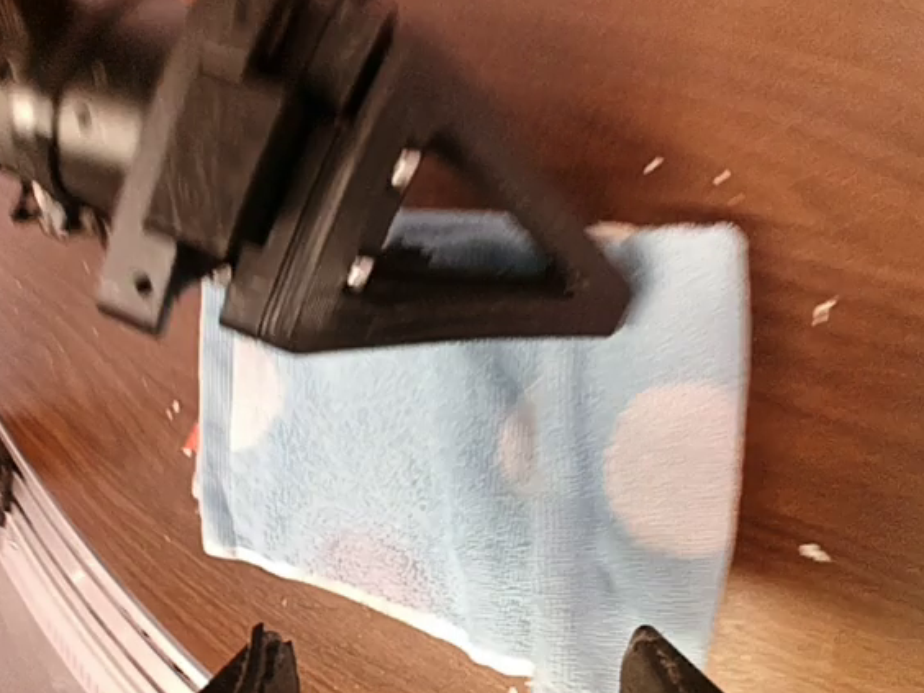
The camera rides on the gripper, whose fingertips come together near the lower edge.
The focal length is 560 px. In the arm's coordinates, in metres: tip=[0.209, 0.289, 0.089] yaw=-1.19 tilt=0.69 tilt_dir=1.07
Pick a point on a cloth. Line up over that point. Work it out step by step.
Cloth: pixel (525, 498)
Going straight down, the gripper lands at: (553, 580)
Offset right in the image ≈ -0.009 m
Offset up in the image ≈ 0.022 m
Image right, in the arm's axes = (cos(yaw), sin(yaw)) = (cos(-1.19), sin(-1.19)) = (0.372, -0.928)
Image up, in the arm's axes = (-sin(yaw), cos(yaw)) = (0.928, 0.372)
Move = offset right * image right + offset up * image up = -0.009 * (0.372, -0.928) + 0.022 * (0.928, 0.372) = (0.017, 0.017) m
Goal = tip + move = (0.209, 0.289) + (0.017, 0.017) = (0.226, 0.306) m
Distance to move = sqrt(0.017^2 + 0.017^2) = 0.024 m
Already lined up (within 0.02 m)? 0.024 >= 0.02, so no
